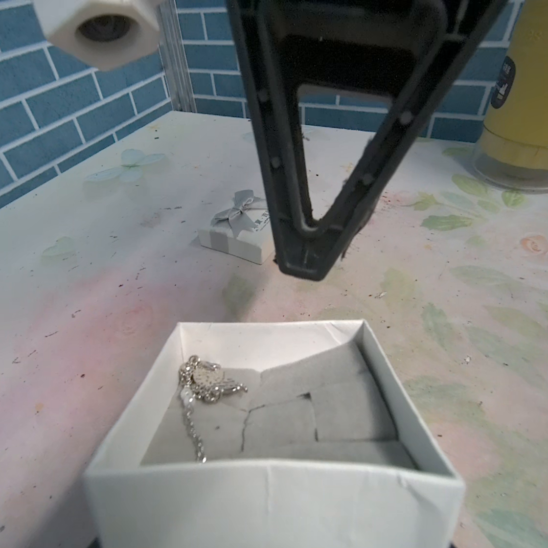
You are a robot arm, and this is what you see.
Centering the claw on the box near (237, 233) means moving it 1.1 in left and 0.5 in up.
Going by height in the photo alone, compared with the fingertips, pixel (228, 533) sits lower.
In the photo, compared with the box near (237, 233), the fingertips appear lower.
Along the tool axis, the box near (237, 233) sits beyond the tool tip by 9.6 in.
